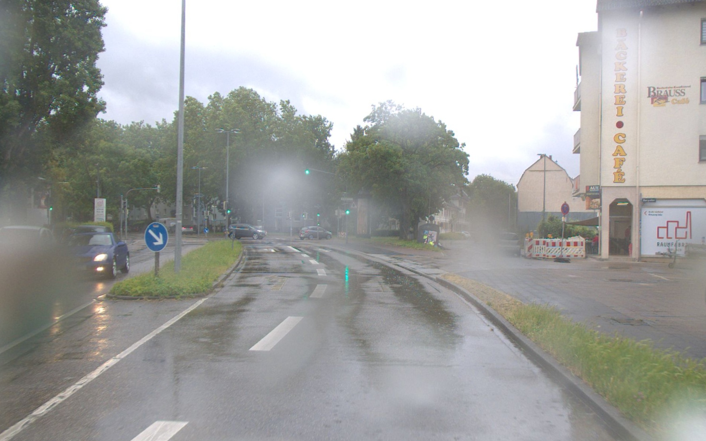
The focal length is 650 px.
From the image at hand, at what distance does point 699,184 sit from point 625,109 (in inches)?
198

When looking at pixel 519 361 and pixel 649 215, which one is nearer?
pixel 519 361

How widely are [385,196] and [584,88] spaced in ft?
81.5

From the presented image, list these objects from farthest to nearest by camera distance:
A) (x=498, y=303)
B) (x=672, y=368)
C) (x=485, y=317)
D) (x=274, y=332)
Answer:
(x=498, y=303) > (x=485, y=317) > (x=274, y=332) > (x=672, y=368)

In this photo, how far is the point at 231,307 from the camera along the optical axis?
11674 millimetres

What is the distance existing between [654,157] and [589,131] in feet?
23.3

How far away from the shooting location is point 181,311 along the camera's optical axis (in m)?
11.2

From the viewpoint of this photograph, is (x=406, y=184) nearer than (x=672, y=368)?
No

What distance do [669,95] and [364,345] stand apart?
2972 centimetres

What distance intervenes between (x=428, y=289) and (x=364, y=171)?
1549 inches

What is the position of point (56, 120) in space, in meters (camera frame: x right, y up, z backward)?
(-15.83, 5.08, -34.87)

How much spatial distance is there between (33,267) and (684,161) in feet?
95.8

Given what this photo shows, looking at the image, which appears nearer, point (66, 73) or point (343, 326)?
point (343, 326)

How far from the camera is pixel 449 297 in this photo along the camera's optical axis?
13661 millimetres

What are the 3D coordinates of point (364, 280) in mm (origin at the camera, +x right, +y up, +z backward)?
(1135, -5738, -64762)

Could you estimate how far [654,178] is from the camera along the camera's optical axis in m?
32.4

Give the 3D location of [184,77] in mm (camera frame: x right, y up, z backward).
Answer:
(-4383, 3545, -16895)

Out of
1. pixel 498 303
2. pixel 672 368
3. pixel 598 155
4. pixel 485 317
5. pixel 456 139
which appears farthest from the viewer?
pixel 456 139

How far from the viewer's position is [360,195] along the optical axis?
64.8 meters

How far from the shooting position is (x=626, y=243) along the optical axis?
3823cm

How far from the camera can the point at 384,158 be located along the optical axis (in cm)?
4989

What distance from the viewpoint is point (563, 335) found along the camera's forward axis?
25.6 feet

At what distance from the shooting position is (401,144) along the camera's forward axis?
52.1 m
